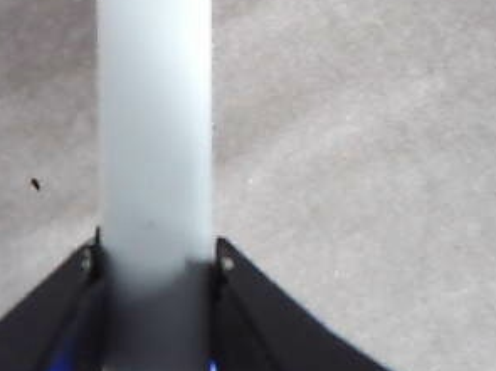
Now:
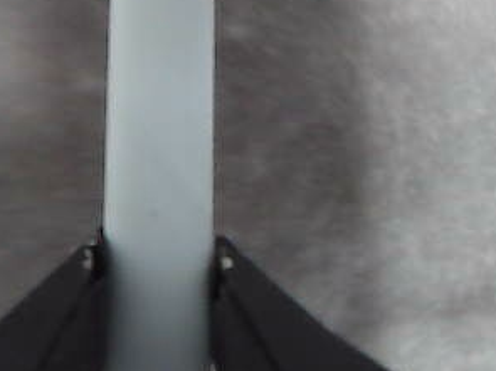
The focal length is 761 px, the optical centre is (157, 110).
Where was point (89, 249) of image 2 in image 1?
on the gripper
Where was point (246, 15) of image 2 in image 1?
out of view
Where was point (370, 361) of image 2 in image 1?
on the gripper
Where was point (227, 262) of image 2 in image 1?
on the gripper
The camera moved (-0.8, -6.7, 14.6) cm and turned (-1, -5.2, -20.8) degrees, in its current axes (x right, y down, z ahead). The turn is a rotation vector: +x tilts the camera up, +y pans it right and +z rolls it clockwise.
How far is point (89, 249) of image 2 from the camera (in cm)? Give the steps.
Match in image 1: it moves with the camera, so can't triangulate
Depth by eye ≈ 12.4 cm
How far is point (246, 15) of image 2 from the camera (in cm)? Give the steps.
Match in image 1: out of view, so can't triangulate
Depth by eye ≈ 17.1 cm
